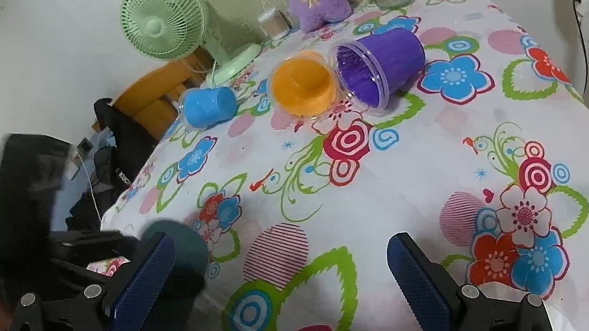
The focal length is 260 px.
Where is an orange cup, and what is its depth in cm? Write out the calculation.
Pixel: (304, 86)
Endpoints: (288, 58), (318, 115)
Apparent size = sqrt((318 - 288)^2 + (115 - 58)^2) = 64 px
Actual size ≈ 7.2 cm
Distance from the camera = focal length * actual size / apparent size = 260 * 7.2 / 64 = 29.2 cm
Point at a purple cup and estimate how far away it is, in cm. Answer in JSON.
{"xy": [377, 64], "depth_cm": 19.7}
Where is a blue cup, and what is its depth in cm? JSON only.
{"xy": [210, 105], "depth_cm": 39.8}
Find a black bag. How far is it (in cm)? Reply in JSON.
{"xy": [128, 142], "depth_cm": 98.0}
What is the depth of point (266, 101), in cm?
38.8
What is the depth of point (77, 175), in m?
1.117
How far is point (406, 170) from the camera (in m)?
0.182
